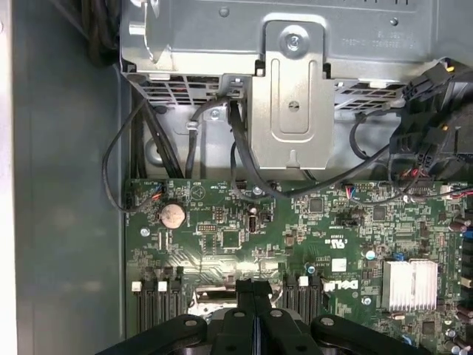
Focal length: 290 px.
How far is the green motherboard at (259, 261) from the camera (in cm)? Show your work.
Real span ≈ 30.6 cm
Endpoints: (126, 254), (460, 274)
Span in the image = √((460 - 126)² + (274 - 254)²) = 335 px
Depth = focal length × real span / span in the image = 290 × 30.6 / 335 = 26.5 cm
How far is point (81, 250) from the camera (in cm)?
17.2
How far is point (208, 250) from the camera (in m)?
0.25
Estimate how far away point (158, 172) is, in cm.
26.3
